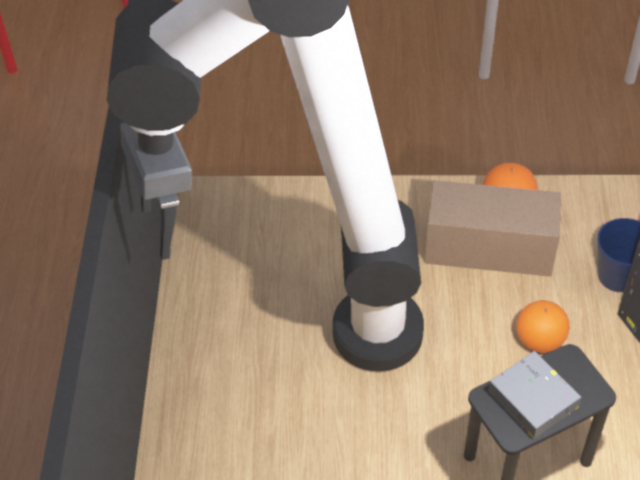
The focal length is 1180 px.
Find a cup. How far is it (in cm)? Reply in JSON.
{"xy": [620, 248], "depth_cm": 172.4}
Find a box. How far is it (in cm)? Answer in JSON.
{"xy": [493, 228], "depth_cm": 166.5}
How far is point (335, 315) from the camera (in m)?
1.649
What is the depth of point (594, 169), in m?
2.894
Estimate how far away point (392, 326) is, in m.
1.595
